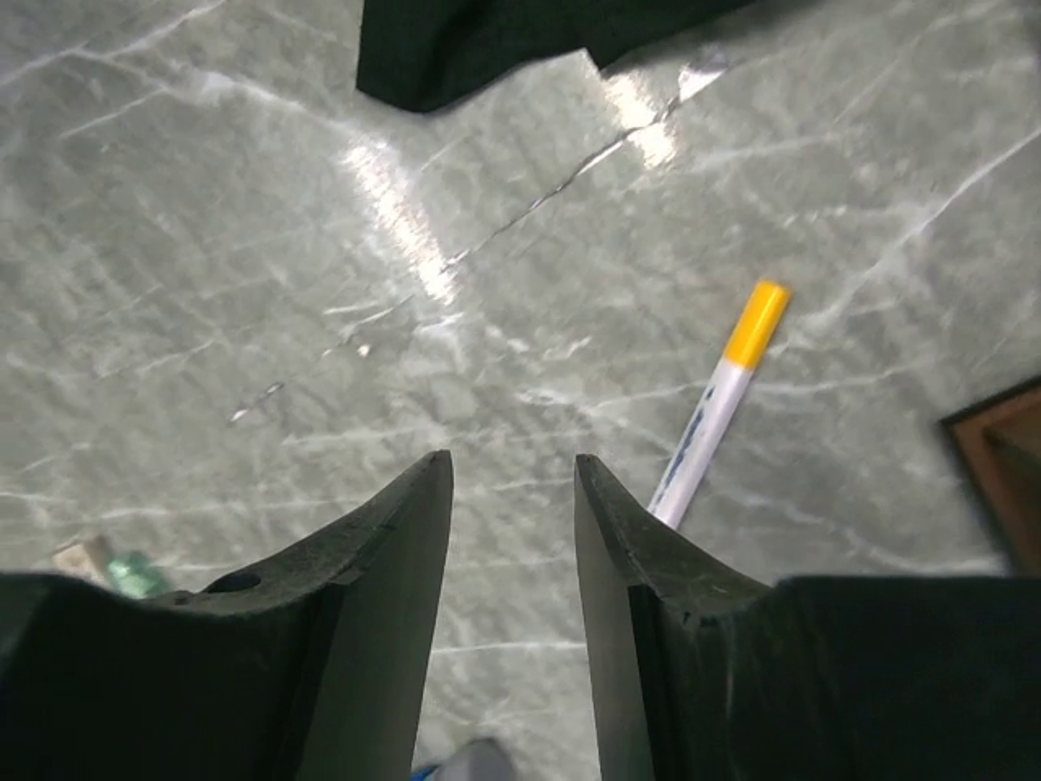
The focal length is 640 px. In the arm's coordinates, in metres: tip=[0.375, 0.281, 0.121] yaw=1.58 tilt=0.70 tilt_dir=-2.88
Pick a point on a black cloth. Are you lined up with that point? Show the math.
Black cloth: pixel (428, 52)
Where the gripper would land if it went straight down: (578, 382)
Gap right in the picture: about -0.053 m
Gap up in the picture: about 0.118 m
Picture right, in the arm's axes = (cos(yaw), sin(yaw)) = (cos(1.58), sin(1.58)) = (-0.009, 1.000)
Picture up, in the arm's axes = (-sin(yaw), cos(yaw)) = (-1.000, -0.009)
Move = gap right * picture right + gap up * picture up = -0.053 * (-0.009, 1.000) + 0.118 * (-1.000, -0.009) = (-0.118, -0.054) m
Target = tip + move = (0.375, 0.281) + (-0.118, -0.054) = (0.257, 0.227) m
Length of the move = sqrt((-0.118)^2 + (-0.054)^2) = 0.130 m
Lined up (within 0.02 m)? 0.130 >= 0.02, so no
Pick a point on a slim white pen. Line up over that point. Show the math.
Slim white pen: pixel (768, 301)
Where the gripper would land if it went straight down: (578, 382)
Gap right in the picture: about 0.066 m
Gap up in the picture: about 0.032 m
Picture right, in the arm's axes = (cos(yaw), sin(yaw)) = (cos(1.58), sin(1.58)) = (-0.009, 1.000)
Picture up, in the arm's axes = (-sin(yaw), cos(yaw)) = (-1.000, -0.009)
Move = gap right * picture right + gap up * picture up = 0.066 * (-0.009, 1.000) + 0.032 * (-1.000, -0.009) = (-0.033, 0.066) m
Target = tip + move = (0.375, 0.281) + (-0.033, 0.066) = (0.342, 0.347) m
Length of the move = sqrt((-0.033)^2 + 0.066^2) = 0.074 m
Lined up before moving (within 0.02 m)? 0.074 >= 0.02, so no
